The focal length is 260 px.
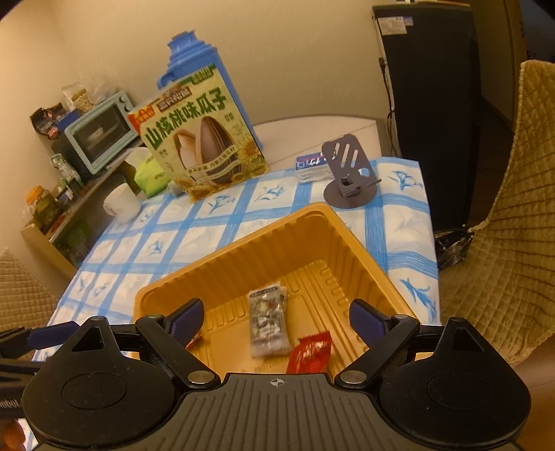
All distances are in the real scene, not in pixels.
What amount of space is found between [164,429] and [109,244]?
70.4 cm

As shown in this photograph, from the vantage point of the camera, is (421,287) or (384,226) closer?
(421,287)

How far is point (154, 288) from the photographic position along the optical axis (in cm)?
30.8

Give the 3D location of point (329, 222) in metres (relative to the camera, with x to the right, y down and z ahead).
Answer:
(0.057, -0.020, 0.284)

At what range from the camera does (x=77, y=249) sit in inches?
45.16

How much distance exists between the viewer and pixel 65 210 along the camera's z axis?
91.1cm

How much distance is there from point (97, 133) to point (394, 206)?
141.2 cm

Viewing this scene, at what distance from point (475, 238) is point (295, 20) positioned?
1006 millimetres

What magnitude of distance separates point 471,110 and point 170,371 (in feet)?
2.911

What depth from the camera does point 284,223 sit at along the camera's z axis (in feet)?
1.005

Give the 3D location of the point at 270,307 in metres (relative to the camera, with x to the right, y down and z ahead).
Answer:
(-0.008, 0.075, 0.283)

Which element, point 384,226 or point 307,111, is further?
point 307,111

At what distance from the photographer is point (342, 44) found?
0.777 m

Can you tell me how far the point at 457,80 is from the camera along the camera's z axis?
50.1 centimetres

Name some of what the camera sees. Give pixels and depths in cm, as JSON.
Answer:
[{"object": "grey snack packet", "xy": [269, 324], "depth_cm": 26.8}, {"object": "phone stand", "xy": [349, 180], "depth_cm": 36.3}]

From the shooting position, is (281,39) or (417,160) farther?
(281,39)

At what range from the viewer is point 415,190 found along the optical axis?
0.378 m

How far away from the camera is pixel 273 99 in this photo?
3.416 ft
